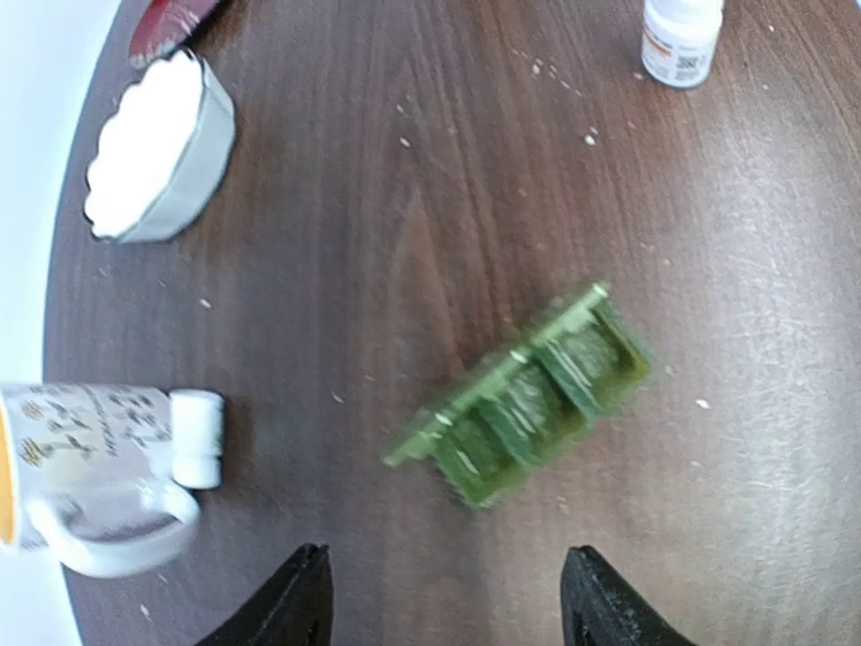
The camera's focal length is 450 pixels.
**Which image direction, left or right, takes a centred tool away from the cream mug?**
right

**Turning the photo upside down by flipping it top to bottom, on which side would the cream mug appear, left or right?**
left

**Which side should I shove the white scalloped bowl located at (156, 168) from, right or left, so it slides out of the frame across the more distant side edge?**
left

